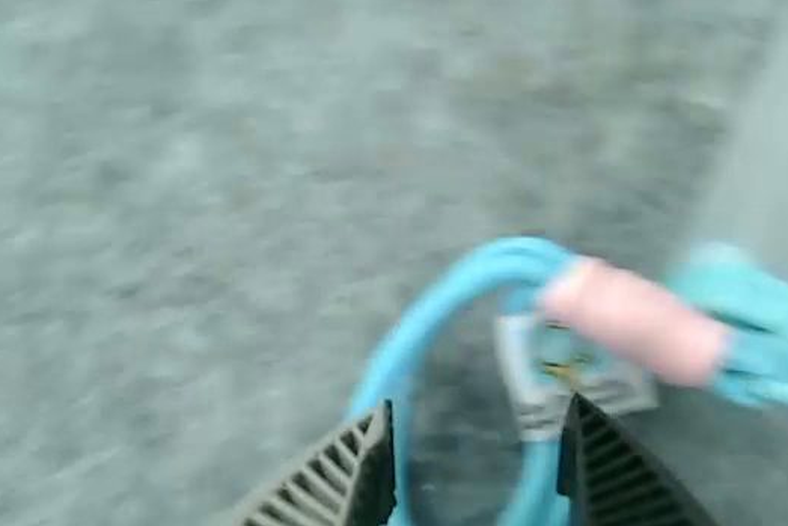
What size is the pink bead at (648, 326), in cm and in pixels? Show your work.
True size ≈ 3.0 cm
Endpoints: (559, 277), (719, 365)
Size in pixels = √((719 - 559)² + (365 - 277)²) = 183 px
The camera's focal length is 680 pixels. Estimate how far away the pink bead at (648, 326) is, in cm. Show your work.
Distance from the camera = focal length × true size / size in pixels = 680 × 3.0 / 183 = 11.1 cm
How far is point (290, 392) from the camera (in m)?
0.14
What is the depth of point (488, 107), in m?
0.15
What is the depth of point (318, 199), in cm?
15.1
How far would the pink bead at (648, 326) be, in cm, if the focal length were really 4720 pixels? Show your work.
Distance from the camera = focal length × true size / size in pixels = 4720 × 3.0 / 183 = 77.4 cm
